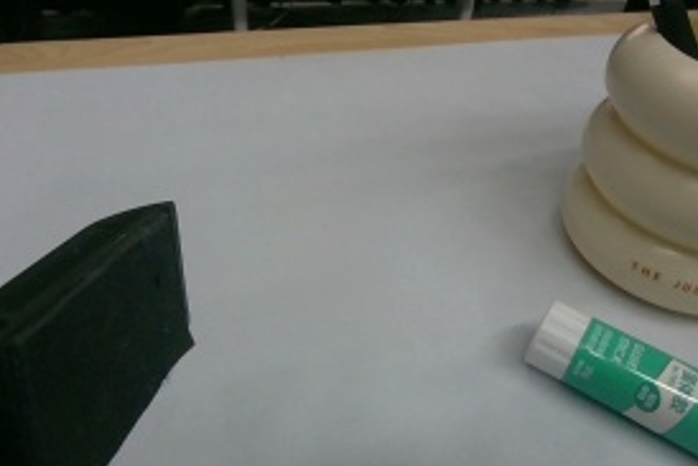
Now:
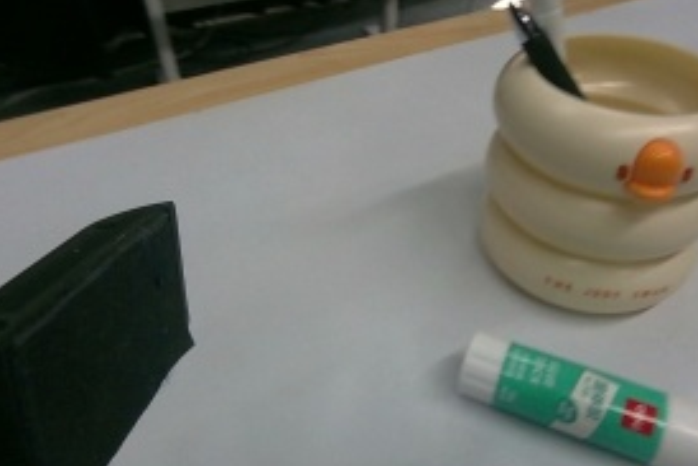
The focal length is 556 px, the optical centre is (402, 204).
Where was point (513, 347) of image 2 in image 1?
[594, 322]
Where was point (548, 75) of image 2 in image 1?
[676, 42]
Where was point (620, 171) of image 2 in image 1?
out of view
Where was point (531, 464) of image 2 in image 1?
[597, 450]
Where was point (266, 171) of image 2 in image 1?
[343, 121]
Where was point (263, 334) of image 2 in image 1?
[325, 270]
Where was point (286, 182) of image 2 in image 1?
[362, 133]
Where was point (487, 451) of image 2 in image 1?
[550, 428]
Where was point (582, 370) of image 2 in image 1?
[669, 358]
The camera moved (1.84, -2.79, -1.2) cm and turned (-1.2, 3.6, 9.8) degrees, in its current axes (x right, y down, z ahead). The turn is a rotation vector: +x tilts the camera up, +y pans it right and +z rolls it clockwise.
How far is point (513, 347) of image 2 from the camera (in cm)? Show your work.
In image 1: (594, 322)
Lens distortion: small
With the camera's turn undone = (594, 322) rotated by (1.2, -3.6, -9.8) degrees = (571, 277)
Disparity in y = 277 - 347 = -70 px
Pixels from centre = 277 - 204 = 73 px
Depth = (focal length · move down - pixels from centre · move ahead) / disparity = (556 · (-2.79) - 73 · (-1.2)) / (-70) = (-1551.24 - (-87.6)) / (-70) = -1463.64 / (-70) = 20.9 cm
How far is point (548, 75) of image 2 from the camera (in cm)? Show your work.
In image 1: (676, 42)
Lens distortion: small
With the camera's turn undone = (676, 42) rotated by (1.2, -3.6, -9.8) degrees = (604, -7)
Disparity in y = -7 - 75 = -82 px
Pixels from centre = -7 - 204 = -211 px
Depth = (focal length · move down - pixels from centre · move ahead) / disparity = (556 · (-2.79) - (-211) · (-1.2)) / (-82) = (-1551.24 - 253.2) / (-82) = -1804.44 / (-82) = 22.0 cm
